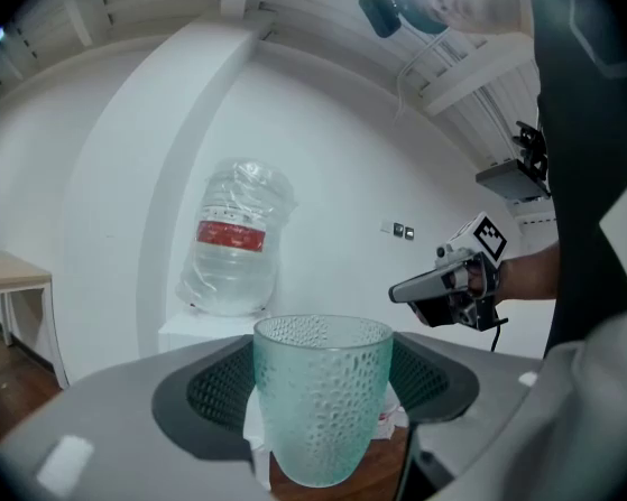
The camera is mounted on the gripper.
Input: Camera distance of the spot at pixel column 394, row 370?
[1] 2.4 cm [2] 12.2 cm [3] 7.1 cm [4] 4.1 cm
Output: 3
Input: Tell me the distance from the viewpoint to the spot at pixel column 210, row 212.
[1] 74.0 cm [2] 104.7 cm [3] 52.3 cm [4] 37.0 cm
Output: 4
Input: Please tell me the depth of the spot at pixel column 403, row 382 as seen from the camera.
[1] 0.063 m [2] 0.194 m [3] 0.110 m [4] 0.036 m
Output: 1
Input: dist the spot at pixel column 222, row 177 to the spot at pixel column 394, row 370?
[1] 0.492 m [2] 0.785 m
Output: 1
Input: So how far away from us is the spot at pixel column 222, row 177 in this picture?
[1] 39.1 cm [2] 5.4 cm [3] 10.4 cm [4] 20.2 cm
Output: 1
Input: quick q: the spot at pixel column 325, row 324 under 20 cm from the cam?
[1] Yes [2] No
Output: 1
